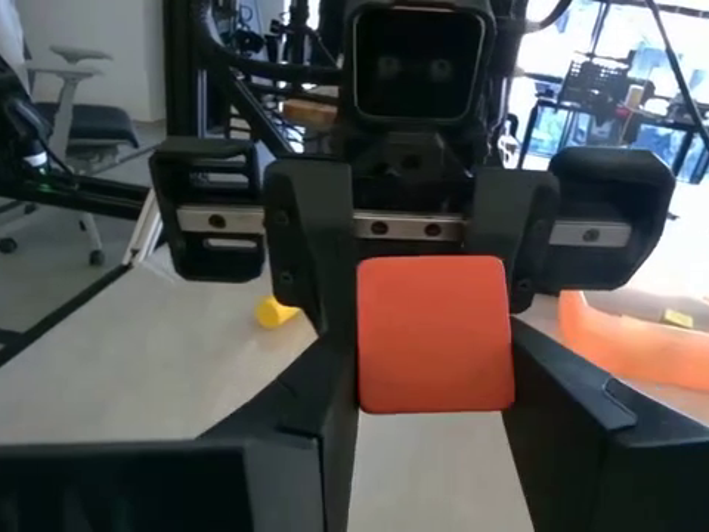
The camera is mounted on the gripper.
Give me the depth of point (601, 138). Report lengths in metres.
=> 3.474 metres.
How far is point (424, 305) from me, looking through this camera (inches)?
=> I'd say 3.5 inches.
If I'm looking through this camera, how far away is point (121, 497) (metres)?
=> 0.038 metres.
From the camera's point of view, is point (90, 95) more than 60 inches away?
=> Yes
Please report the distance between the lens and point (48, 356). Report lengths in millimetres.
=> Depth: 403 millimetres.
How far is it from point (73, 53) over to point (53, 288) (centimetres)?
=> That's roughly 99.2 centimetres.
